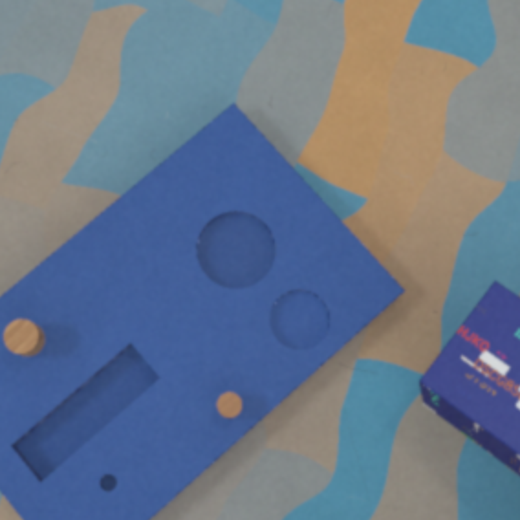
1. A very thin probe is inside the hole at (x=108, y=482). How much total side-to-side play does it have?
approximately 0.6 cm
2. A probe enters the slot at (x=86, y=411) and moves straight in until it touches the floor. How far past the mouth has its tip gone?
approximately 0.9 cm
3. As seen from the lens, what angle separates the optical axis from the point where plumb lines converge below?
approximately 10°
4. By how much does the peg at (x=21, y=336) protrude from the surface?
approximately 1.4 cm
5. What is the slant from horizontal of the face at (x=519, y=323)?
approximately 15°
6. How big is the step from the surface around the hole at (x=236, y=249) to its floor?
approximately 0.5 cm
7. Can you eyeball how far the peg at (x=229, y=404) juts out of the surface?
approximately 0.9 cm
